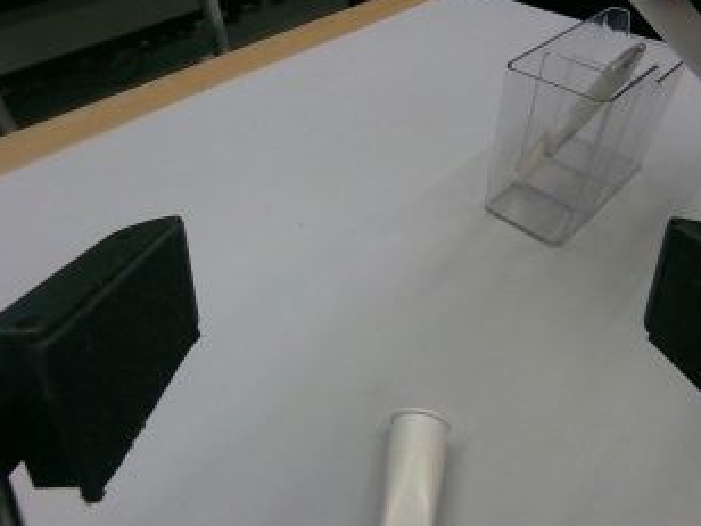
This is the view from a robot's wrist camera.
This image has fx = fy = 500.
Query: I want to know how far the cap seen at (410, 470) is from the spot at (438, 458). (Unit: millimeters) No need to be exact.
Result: 13 mm
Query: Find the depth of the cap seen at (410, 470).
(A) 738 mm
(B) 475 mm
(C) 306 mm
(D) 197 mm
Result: D
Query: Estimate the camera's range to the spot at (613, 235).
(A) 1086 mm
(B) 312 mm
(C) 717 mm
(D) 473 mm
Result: B
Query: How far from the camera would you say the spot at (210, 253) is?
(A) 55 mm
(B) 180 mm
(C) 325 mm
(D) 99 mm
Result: C
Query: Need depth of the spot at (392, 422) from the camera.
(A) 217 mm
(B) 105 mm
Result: A
